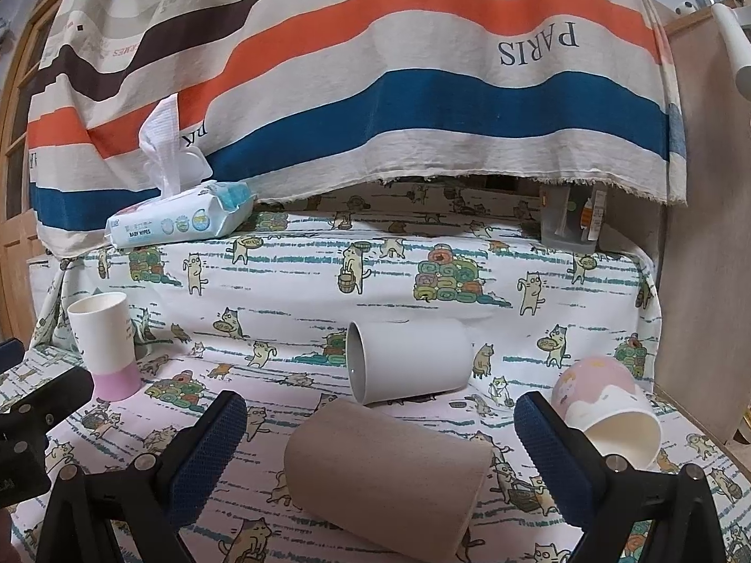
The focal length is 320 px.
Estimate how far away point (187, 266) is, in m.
0.344
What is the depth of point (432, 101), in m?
0.262
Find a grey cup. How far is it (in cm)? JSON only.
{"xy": [407, 363], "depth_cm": 28.0}
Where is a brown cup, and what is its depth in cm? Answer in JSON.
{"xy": [386, 476], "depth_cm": 14.0}
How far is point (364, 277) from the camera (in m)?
0.333
